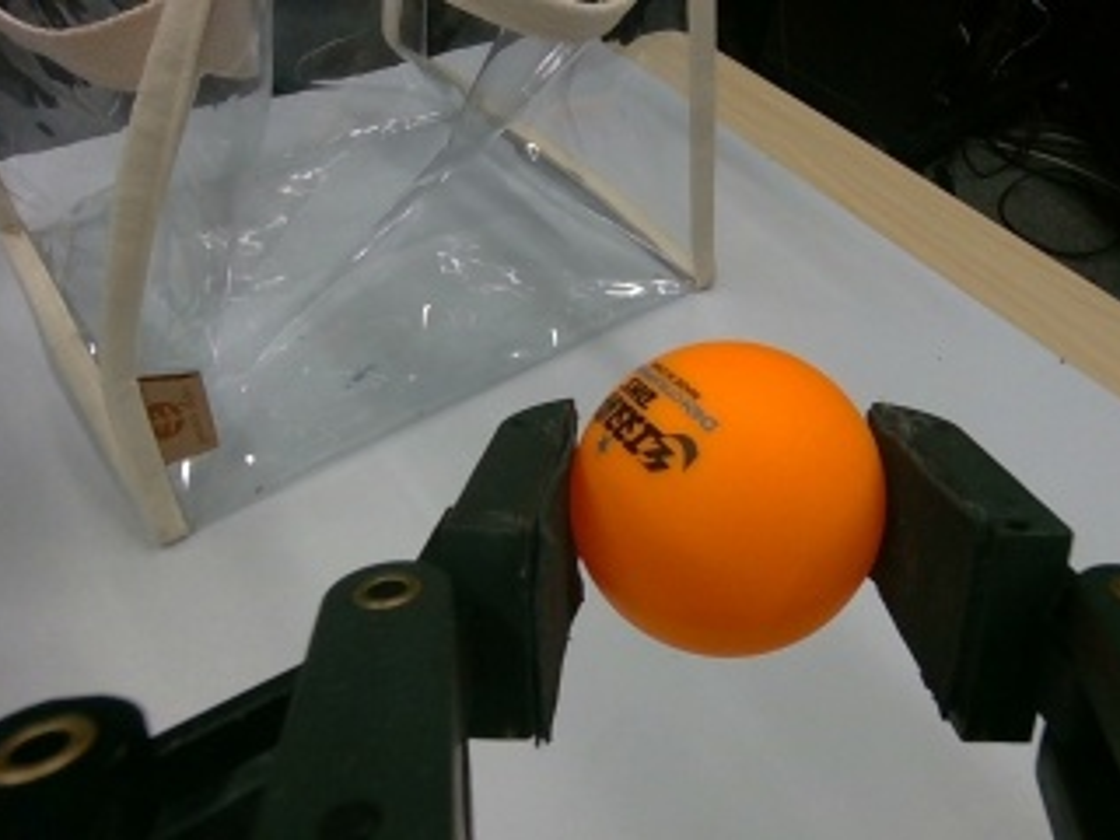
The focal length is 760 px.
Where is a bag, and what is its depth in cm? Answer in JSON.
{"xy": [334, 208], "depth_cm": 38.2}
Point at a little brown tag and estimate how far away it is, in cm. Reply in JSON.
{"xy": [173, 393], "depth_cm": 24.1}
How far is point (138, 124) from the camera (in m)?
0.19
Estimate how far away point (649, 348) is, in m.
0.34
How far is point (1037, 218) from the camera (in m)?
1.55
